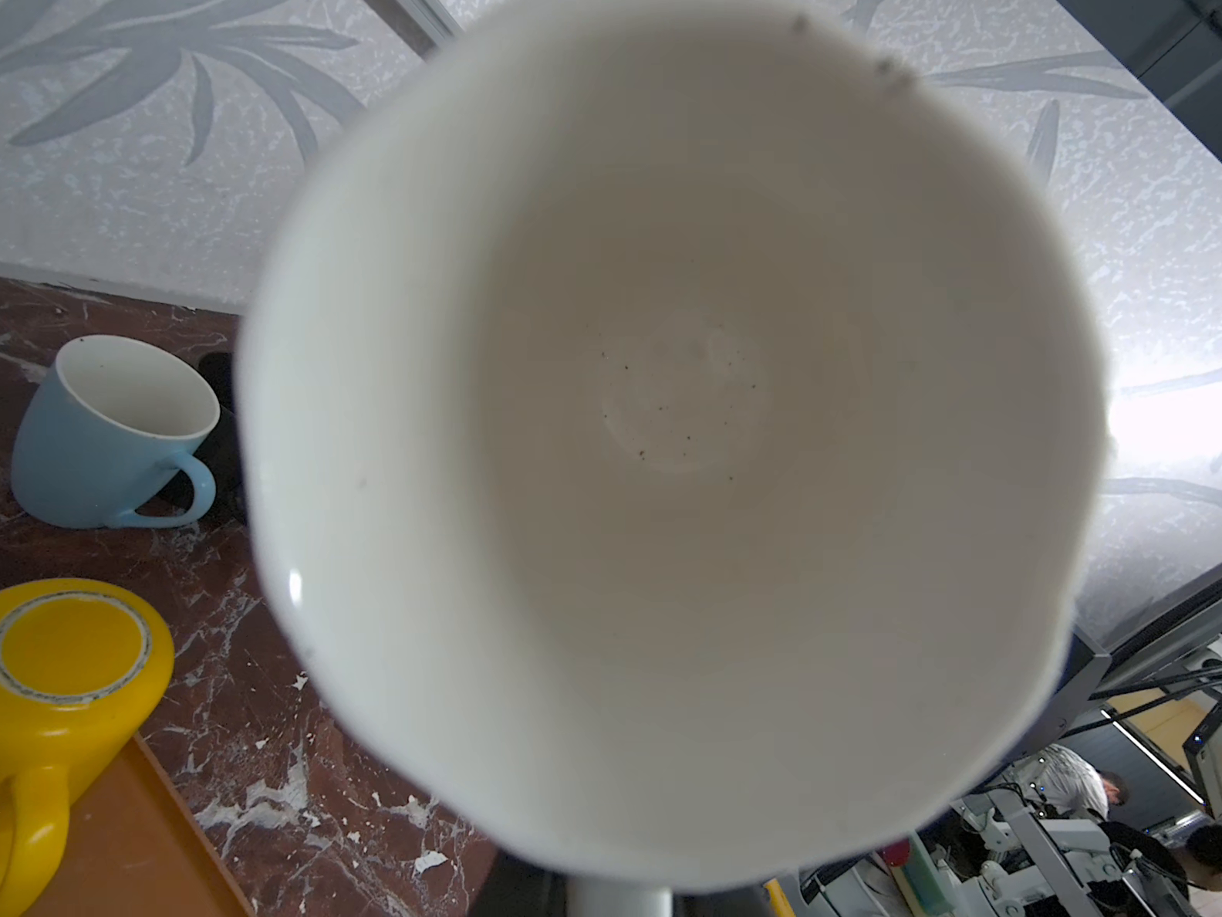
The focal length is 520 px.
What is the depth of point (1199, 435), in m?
0.634
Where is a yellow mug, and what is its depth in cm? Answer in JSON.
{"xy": [36, 680], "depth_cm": 21.4}
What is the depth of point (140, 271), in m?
0.539
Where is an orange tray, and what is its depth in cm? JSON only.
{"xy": [140, 864], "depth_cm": 27.3}
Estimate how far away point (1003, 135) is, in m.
0.658
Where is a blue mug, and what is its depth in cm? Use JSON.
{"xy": [119, 451], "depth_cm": 31.4}
